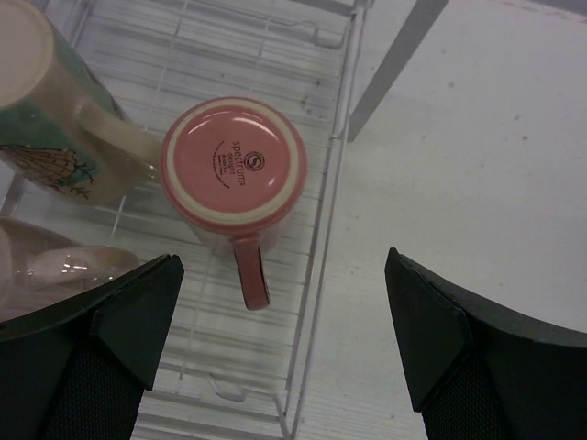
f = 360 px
Question: Trimming the picture from its right side, which would disappear sooner: the pink mug seen at column 235, row 162 or the leaf-print mug seen at column 68, row 137?
Answer: The pink mug.

Question: Poking the pink mug seen at column 235, row 162 so it drifts away from the leaf-print mug seen at column 68, row 137: right or left side, as the camera sees it?
Answer: Left.

